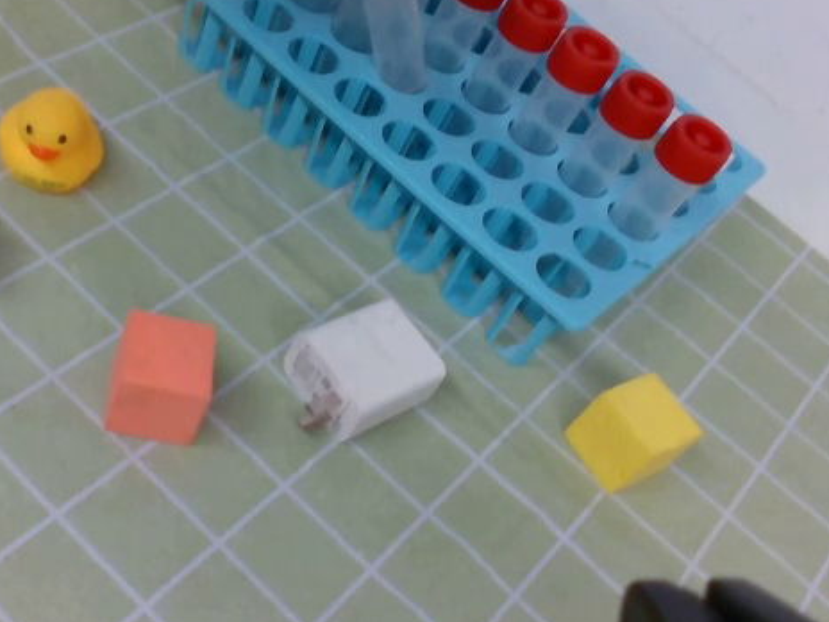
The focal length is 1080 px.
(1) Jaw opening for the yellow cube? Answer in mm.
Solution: 51 millimetres
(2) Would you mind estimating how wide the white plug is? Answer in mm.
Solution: 64 millimetres
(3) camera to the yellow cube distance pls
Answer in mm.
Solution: 490 millimetres
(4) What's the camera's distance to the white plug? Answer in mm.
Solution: 469 millimetres
